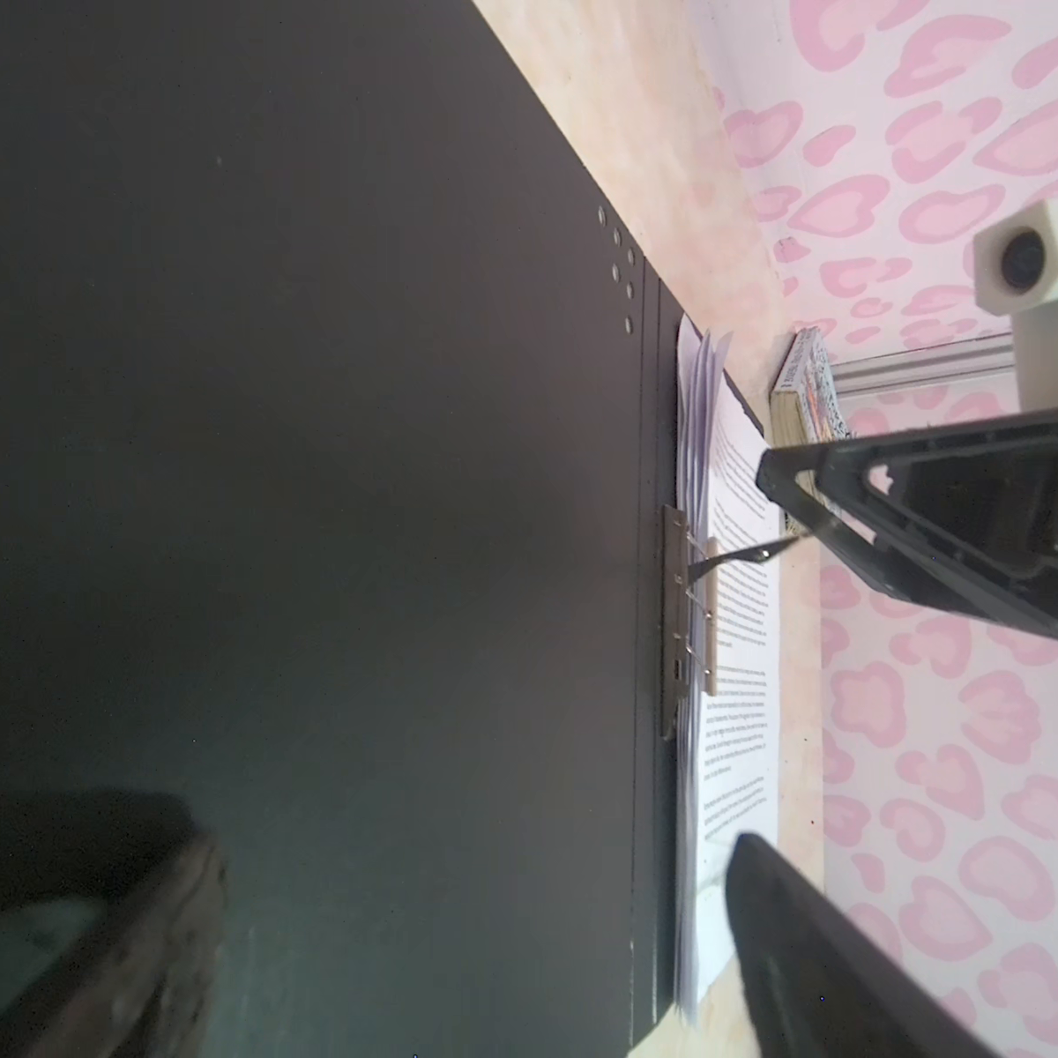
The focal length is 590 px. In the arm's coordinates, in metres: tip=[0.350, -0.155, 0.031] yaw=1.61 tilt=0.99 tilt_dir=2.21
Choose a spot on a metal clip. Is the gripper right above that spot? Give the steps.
Metal clip: at (677, 622)
Where the gripper would land: (316, 810)
Gap right in the image ≈ 0.202 m
Gap up in the image ≈ 0.016 m
Image right, in the arm's axes = (cos(yaw), sin(yaw)) = (cos(1.61), sin(1.61)) = (-0.039, 0.999)
Image up, in the arm's axes = (-sin(yaw), cos(yaw)) = (-0.999, -0.039)
Move = gap right × image right + gap up × image up = 0.202 × (-0.039, 0.999) + 0.016 × (-0.999, -0.039) = (-0.024, 0.201) m
New position = tip + move = (0.350, -0.155) + (-0.024, 0.201) = (0.326, 0.046) m
Distance to move = √((-0.024)² + 0.201²) = 0.202 m
Lined up (within 0.02 m)? 0.202 ≥ 0.02, so no
